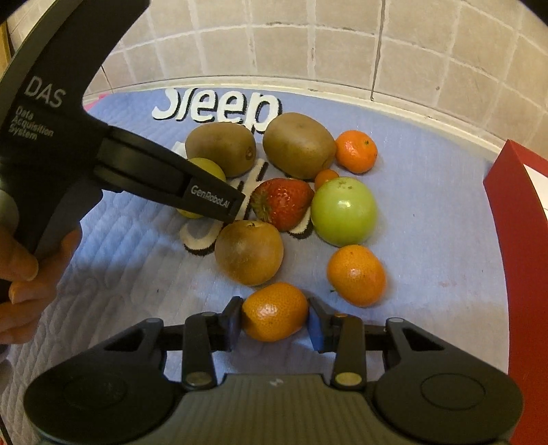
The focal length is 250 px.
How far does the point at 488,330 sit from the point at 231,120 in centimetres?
32.3

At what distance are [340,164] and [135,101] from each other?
304 millimetres

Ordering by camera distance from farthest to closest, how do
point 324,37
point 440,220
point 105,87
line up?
point 105,87, point 324,37, point 440,220

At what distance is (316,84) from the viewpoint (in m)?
0.265

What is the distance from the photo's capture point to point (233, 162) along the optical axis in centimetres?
20.4

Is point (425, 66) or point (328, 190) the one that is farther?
point (425, 66)

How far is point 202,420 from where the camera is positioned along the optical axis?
0.136ft

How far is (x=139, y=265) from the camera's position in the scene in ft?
0.588

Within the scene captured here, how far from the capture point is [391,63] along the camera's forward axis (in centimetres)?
20.9

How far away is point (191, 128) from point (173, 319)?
0.703ft

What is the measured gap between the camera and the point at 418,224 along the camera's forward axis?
188 millimetres

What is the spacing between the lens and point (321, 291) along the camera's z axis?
16.4 cm

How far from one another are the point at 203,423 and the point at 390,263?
164 mm

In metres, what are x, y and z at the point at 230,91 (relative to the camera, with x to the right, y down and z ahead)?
(-0.055, -0.182, 0.270)

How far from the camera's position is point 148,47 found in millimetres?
260

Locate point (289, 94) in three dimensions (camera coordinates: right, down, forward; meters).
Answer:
(0.016, -0.173, 0.268)

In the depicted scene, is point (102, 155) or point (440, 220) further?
point (440, 220)

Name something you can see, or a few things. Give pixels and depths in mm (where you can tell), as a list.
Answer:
- red box [514,239]
- tangerine [274,310]: 118 mm
